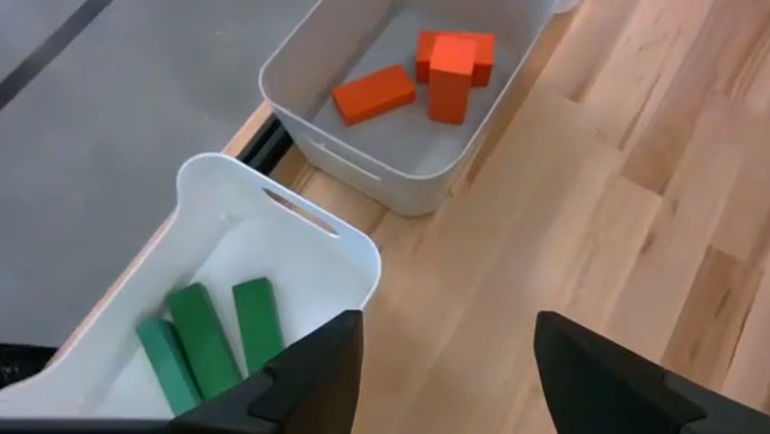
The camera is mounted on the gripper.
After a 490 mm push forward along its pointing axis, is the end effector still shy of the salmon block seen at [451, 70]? nope
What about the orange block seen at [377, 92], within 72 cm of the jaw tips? yep
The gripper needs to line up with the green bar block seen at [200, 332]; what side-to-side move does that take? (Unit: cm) 15.3 left
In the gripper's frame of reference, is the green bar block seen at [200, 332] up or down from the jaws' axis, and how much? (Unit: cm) 9.4 down
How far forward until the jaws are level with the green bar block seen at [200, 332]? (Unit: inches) 6.5
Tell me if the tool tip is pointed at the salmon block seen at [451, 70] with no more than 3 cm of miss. nope
